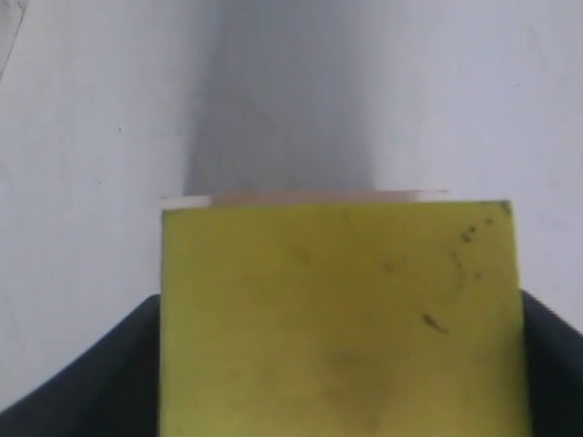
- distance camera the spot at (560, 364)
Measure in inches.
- Close to 3.4 in.
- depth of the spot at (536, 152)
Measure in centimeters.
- It's 26.3 cm away.
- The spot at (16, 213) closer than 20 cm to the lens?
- No
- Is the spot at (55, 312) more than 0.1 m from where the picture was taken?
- Yes
